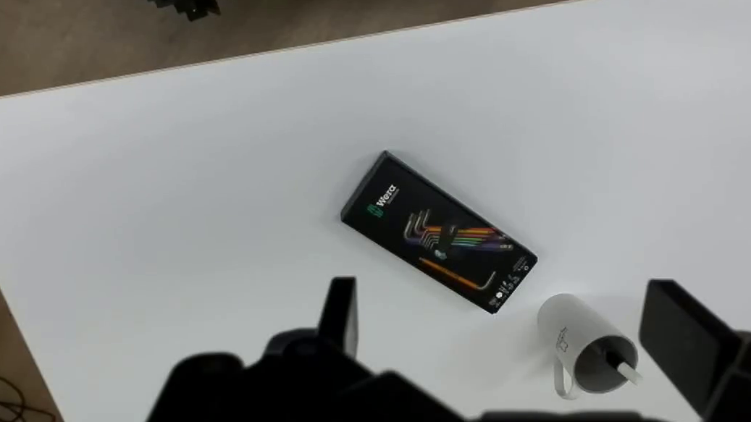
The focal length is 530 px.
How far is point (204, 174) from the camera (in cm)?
61.8
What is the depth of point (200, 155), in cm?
61.1
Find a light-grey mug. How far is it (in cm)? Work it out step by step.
Position in the image: (573, 326)
Edge pixels: (574, 296), (603, 393)
Size in the image = √((603 - 574)² + (393 - 296)²) = 101 px
True size ≈ 13.4 cm
Depth = focal length · true size / size in the image = 530 · 13.4 / 101 = 70.3 cm
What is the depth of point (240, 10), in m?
1.224
